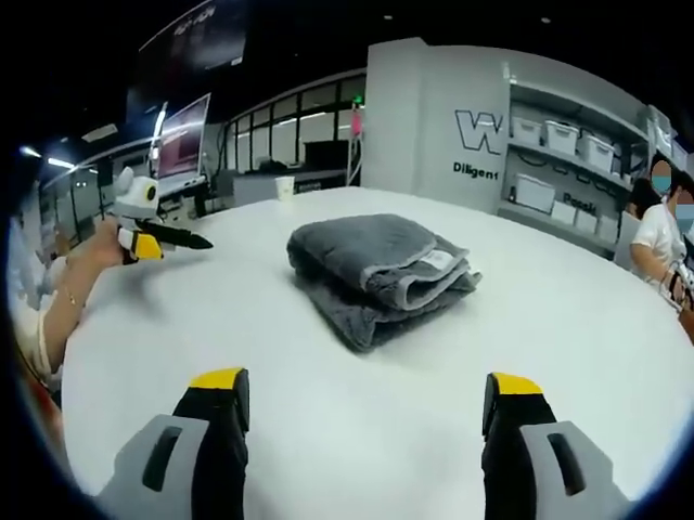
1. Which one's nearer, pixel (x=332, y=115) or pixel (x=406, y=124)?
Pixel (x=406, y=124)
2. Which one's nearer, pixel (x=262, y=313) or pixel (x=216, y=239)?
Pixel (x=262, y=313)
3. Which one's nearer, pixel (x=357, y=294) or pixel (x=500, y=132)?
Pixel (x=357, y=294)
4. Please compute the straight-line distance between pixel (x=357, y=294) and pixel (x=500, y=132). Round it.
2.58 meters
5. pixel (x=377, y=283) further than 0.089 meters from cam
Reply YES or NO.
YES
